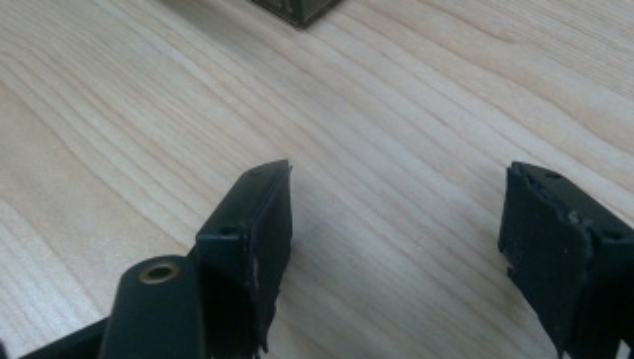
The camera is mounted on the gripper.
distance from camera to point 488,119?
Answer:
12.4 centimetres
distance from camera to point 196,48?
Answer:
14.6 centimetres
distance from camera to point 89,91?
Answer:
14.0 centimetres
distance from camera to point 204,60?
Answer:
14.3 centimetres
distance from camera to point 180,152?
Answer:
12.6 centimetres
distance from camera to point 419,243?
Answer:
10.7 centimetres
